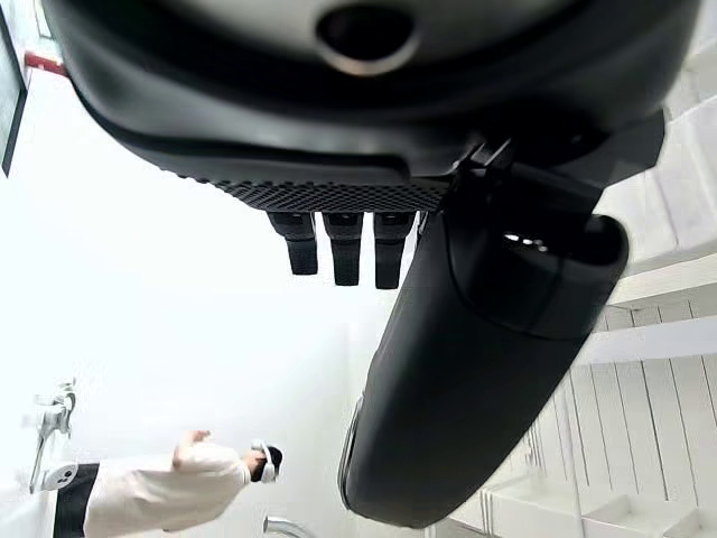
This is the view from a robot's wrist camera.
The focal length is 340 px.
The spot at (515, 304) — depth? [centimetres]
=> 6.2 centimetres
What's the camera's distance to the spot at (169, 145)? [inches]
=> 2.5 inches
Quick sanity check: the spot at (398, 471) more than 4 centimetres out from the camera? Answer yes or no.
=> yes
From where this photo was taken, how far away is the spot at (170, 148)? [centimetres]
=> 6.4 centimetres
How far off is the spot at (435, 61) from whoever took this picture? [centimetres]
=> 4.8 centimetres
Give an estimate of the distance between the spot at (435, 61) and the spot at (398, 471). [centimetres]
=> 8.2 centimetres
